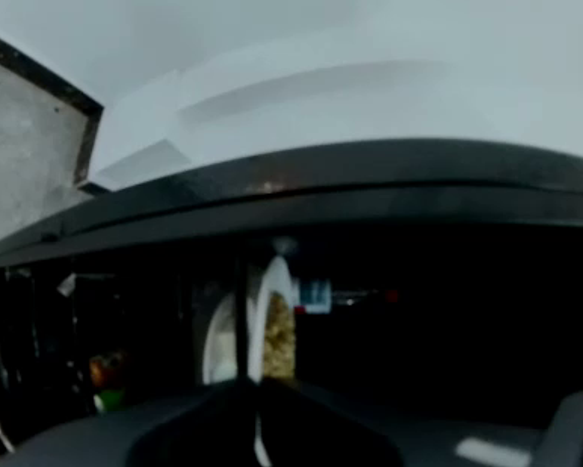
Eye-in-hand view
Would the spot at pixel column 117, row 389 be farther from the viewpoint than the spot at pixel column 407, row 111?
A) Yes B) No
B
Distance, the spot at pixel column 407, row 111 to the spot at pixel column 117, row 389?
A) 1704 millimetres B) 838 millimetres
B
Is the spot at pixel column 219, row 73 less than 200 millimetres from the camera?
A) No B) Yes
A
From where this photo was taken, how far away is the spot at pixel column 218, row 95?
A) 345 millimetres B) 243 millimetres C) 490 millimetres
C
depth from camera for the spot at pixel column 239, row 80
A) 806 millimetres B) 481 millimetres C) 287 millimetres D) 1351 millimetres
B
